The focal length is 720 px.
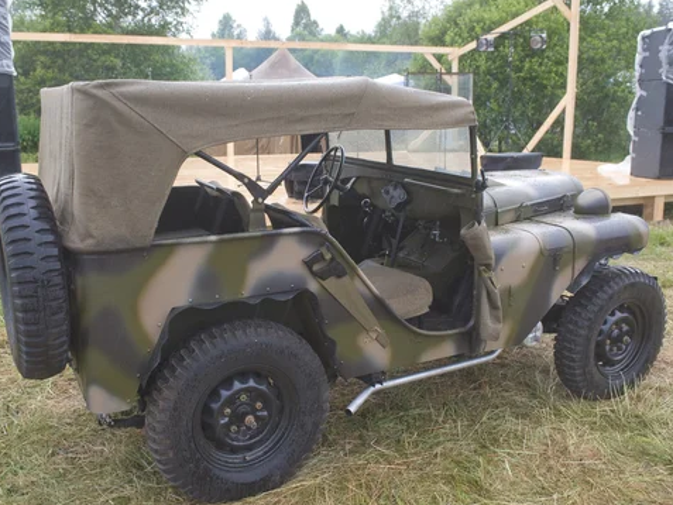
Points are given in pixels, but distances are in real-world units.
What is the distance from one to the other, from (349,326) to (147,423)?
2.88 ft

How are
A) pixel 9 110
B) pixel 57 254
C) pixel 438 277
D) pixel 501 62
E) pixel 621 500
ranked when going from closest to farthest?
pixel 57 254
pixel 621 500
pixel 438 277
pixel 9 110
pixel 501 62

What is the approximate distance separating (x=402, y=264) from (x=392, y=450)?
3.37 feet

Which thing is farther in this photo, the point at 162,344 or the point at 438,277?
the point at 438,277

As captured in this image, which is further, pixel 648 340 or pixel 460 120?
pixel 648 340

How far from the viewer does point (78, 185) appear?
239 cm

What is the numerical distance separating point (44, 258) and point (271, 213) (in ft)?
3.69

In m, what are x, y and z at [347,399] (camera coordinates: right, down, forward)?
(0.06, 0.78, 3.80)

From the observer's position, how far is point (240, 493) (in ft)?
9.28

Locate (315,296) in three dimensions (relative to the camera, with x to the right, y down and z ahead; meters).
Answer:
(-0.08, 0.18, 2.84)

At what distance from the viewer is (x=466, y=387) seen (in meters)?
3.98

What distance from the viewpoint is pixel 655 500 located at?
9.53 feet

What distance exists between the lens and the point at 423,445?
3.32 metres

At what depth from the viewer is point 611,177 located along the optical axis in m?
9.71

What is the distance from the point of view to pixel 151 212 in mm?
2493

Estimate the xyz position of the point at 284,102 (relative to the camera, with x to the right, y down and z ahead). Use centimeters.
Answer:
(-19, -56, 266)

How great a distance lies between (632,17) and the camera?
22478mm

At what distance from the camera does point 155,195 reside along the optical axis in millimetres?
2501

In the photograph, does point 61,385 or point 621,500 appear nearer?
point 621,500

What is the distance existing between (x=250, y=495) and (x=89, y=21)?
28.1 meters

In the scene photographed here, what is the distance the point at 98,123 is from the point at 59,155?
1.30ft

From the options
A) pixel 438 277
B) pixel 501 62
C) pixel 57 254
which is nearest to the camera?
pixel 57 254

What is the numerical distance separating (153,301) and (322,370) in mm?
765
